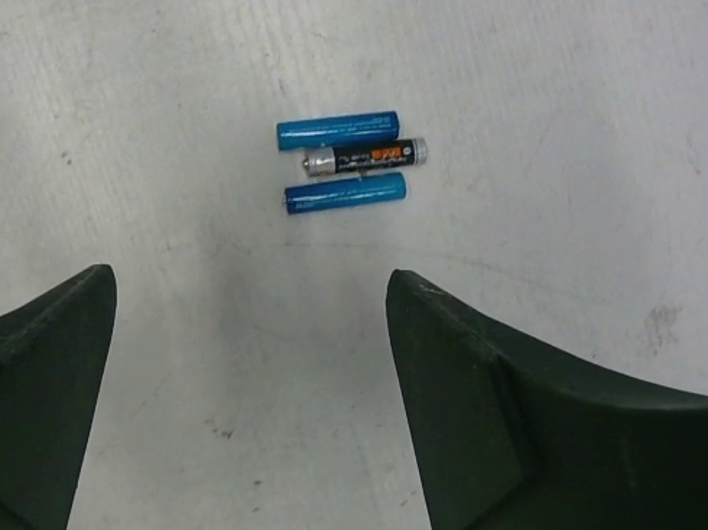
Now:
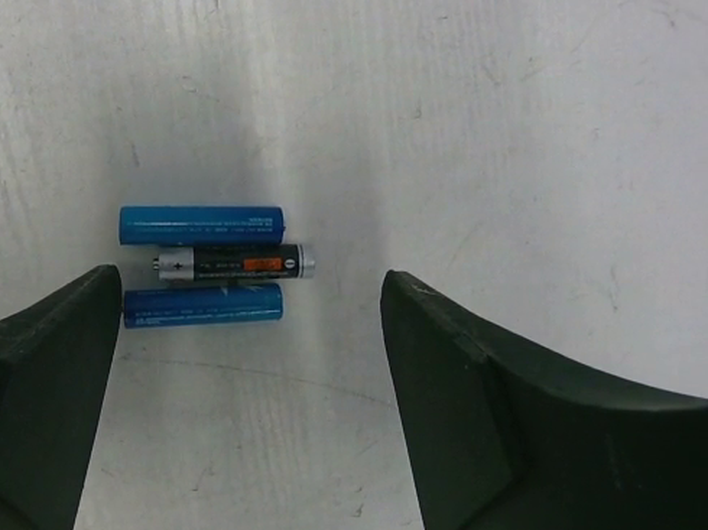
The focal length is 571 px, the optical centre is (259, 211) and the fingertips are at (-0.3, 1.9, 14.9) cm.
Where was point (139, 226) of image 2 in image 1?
[291, 135]
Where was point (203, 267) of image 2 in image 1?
[342, 160]
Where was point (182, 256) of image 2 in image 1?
[325, 154]
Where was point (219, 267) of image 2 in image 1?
[353, 159]
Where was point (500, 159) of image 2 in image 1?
[568, 55]
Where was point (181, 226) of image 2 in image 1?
[322, 131]
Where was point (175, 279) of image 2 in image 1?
[322, 172]
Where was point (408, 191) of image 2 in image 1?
[494, 89]
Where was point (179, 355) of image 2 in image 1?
[329, 234]
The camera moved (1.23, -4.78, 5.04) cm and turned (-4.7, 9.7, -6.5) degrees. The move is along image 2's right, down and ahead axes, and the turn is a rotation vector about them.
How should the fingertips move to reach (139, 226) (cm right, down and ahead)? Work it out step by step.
In image 1: (291, 135)
Lens distortion: small
With the camera's turn undone = (291, 135) rotated by (4.7, -9.7, 6.5) degrees = (205, 85)
Shift in y = 85 − 226 = -141 px
Pixels from centre = 85 − 211 = -126 px
Depth = (focal length × move down − pixels from centre × move ahead) / shift = (571 × (-4.78) − (-126) × 5.04) / (-141) = (-2729.38 − (-635.04)) / (-141) = -2094.34 / (-141) = 14.9 cm
Right of the camera = (x − centre x) × depth / focal length = (139 − 259) × 14.9 / 571 = -3.1 cm
Down from the camera = (y − centre y) × depth / focal length = (226 − 211) × 14.9 / 571 = 0.4 cm
From the fingertips = (right, down, depth) − fingertips = (-3.1, 0.4, 14.9) − (-0.3, 1.9, 14.9) = (-2.8, -1.5, 0.0) cm
Would closing now pinch that exact spot? maybe
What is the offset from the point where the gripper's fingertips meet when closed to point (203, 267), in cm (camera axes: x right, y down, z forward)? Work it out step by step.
In image 1: (342, 160)
Lens distortion: small
With the camera's turn undone = (342, 160) rotated by (4.7, -9.7, 6.5) degrees = (253, 117)
Shift in y = 117 − 267 = -150 px
Pixels from centre = 117 − 211 = -94 px
Depth = (focal length × move down − pixels from centre × move ahead) / shift = (571 × (-4.78) − (-94) × 5.04) / (-150) = (-2729.38 − (-473.76)) / (-150) = -2255.62 / (-150) = 15.0 cm
Right of the camera = (x − centre x) × depth / focal length = (203 − 259) × 15.0 / 571 = -1.5 cm
Down from the camera = (y − centre y) × depth / focal length = (267 − 211) × 15.0 / 571 = 1.5 cm
From the fingertips = (right, down, depth) − fingertips = (-1.5, 1.5, 15.0) − (-0.3, 1.9, 14.9) = (-1.2, -0.4, 0.1) cm
Would closing now pinch that exact spot? yes
